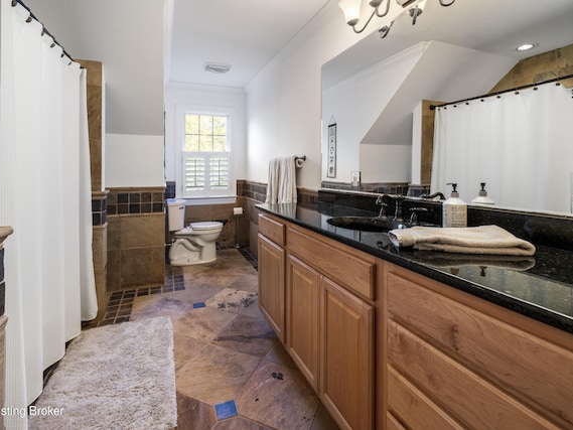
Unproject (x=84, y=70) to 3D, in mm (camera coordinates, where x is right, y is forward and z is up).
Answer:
(-1350, 2044, 959)

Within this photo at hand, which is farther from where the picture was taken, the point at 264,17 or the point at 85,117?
the point at 264,17

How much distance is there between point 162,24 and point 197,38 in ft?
1.87

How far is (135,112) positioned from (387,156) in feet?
7.22

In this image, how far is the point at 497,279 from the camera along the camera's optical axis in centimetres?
74

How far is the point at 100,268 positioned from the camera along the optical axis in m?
2.33

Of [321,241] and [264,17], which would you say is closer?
[321,241]

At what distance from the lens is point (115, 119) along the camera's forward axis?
2.74 meters

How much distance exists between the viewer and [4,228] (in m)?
0.81

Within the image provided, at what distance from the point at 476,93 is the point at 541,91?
24 centimetres

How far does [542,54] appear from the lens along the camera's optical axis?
112cm

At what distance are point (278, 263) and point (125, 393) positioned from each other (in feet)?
3.30

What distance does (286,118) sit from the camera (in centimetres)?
313

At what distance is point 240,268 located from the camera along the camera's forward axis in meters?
3.60

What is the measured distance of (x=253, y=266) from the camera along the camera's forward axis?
3.68 m

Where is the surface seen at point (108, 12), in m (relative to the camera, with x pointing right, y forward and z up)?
(-1.23, 2.12, 1.39)

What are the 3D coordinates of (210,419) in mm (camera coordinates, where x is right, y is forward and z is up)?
(-337, 1388, -909)

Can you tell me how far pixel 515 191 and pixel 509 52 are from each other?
1.75ft

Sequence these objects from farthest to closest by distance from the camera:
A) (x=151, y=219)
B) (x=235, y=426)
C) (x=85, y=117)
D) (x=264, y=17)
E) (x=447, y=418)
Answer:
1. (x=151, y=219)
2. (x=264, y=17)
3. (x=85, y=117)
4. (x=235, y=426)
5. (x=447, y=418)

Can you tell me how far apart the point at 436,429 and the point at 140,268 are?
2796mm

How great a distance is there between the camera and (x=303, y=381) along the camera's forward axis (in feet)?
5.47

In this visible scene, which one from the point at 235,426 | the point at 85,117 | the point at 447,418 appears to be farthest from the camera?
the point at 85,117

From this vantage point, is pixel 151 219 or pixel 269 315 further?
pixel 151 219
